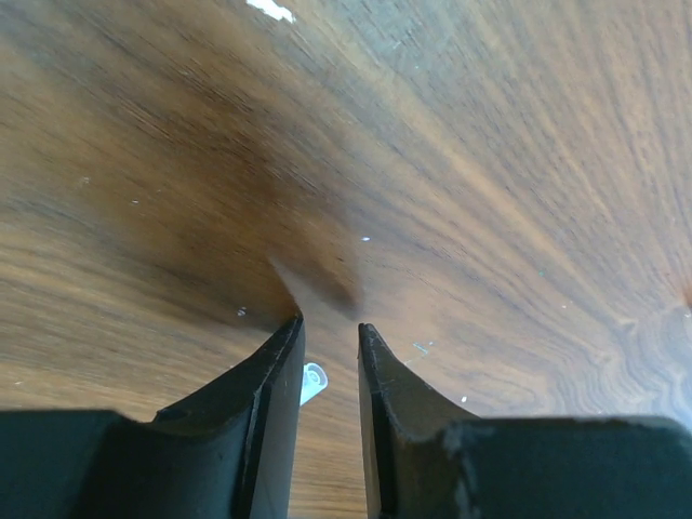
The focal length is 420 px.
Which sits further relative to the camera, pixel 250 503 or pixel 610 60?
pixel 610 60

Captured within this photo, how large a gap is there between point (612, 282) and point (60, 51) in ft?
0.696

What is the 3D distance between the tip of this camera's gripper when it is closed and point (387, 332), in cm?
3.0

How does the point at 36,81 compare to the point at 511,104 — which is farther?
the point at 511,104

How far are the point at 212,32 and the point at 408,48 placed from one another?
4.2 centimetres

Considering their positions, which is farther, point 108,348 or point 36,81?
point 108,348

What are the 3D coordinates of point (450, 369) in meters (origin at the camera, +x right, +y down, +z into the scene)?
(0.047, 0.052, 0.204)

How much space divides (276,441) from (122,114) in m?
0.080

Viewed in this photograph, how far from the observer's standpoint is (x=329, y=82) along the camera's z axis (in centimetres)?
9.4

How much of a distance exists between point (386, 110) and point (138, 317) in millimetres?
93

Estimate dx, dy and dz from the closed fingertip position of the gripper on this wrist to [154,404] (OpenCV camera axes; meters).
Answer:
(-0.067, 0.029, 0.010)

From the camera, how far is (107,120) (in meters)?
0.086

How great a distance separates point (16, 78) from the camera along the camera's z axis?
0.077 meters

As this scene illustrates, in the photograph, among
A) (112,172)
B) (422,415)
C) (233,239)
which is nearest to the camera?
(422,415)

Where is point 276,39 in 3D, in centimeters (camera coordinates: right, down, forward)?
(-1.6, -4.5, 8.5)

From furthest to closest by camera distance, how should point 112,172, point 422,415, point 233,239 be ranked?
point 233,239, point 112,172, point 422,415

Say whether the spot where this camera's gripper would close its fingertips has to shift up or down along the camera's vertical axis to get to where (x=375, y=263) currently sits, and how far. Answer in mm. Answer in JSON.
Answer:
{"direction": "up", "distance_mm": 24}

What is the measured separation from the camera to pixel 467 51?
9.8 cm

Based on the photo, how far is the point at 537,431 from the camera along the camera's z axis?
0.111ft

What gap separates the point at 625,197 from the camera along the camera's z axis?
0.495ft

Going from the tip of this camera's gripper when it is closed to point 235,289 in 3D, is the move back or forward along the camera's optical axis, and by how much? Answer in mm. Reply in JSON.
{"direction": "back", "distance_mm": 19}

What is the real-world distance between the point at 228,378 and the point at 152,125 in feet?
0.188

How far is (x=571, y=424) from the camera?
0.034 m

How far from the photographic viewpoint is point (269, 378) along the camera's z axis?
94mm

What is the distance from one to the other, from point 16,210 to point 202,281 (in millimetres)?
47

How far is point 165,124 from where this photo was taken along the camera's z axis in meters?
0.090

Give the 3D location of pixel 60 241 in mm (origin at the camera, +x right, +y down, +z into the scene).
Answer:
(-72, -5, 102)
